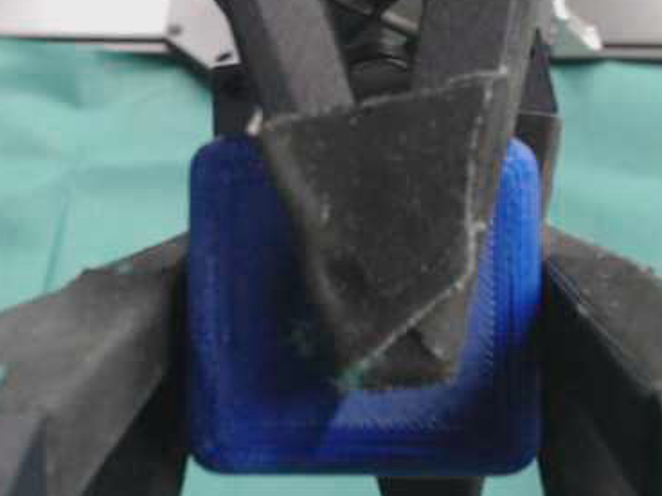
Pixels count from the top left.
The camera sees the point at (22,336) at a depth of 11.2 cm.
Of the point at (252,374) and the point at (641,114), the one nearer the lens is the point at (252,374).
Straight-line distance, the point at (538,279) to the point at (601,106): 50.7 cm.
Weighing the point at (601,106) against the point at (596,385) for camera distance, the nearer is the point at (596,385).
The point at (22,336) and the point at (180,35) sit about 54.5 cm from each other.
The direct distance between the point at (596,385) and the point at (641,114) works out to 52.8 cm.
